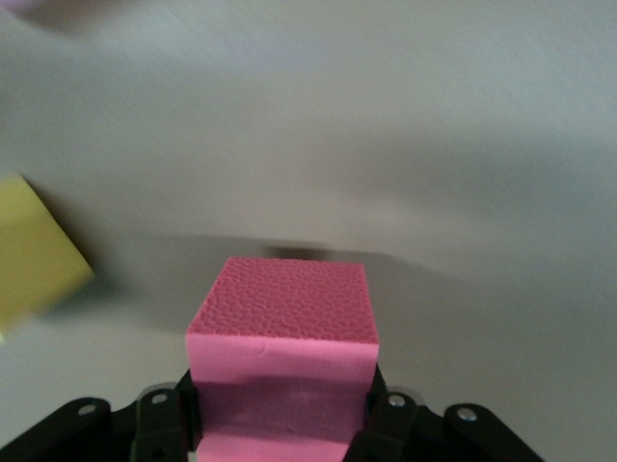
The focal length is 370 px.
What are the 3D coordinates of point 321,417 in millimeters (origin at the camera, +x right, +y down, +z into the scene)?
(3, 61, 125)

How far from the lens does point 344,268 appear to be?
0.160 metres

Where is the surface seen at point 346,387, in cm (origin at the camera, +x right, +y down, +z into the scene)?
(1.1, 4.9, 12.0)

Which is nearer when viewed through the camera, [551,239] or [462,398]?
[551,239]

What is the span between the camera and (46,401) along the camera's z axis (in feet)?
0.825

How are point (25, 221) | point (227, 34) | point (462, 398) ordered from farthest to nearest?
point (462, 398) > point (25, 221) > point (227, 34)

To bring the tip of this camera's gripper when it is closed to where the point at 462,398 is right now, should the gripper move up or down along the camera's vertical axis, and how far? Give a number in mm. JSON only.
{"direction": "down", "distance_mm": 39}

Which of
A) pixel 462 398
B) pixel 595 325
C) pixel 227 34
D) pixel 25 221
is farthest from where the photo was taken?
pixel 462 398

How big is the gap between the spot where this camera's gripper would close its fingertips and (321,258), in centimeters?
6.3

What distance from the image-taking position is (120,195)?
19.3 centimetres

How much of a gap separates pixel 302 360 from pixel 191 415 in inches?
1.64

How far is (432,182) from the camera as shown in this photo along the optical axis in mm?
181

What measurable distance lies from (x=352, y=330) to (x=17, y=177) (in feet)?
0.620

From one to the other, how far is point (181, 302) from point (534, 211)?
0.194m

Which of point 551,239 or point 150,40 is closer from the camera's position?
point 150,40

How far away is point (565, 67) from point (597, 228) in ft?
0.264

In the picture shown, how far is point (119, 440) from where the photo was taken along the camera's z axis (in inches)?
4.05

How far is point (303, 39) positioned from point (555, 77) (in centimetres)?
11.1

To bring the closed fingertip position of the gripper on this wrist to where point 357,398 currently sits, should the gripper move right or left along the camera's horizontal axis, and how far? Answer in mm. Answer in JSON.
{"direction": "right", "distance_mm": 25}

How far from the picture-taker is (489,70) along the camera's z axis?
16.1cm

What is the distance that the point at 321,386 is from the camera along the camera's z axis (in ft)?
0.394

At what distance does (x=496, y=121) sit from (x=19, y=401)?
0.338m

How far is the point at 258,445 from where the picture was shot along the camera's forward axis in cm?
13.0

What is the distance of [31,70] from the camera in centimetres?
17.3

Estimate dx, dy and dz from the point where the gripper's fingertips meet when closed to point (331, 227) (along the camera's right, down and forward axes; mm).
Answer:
(20, -66, 28)

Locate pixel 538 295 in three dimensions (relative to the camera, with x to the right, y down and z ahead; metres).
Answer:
(0.122, 0.032, 0.200)

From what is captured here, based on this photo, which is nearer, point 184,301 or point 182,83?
point 182,83
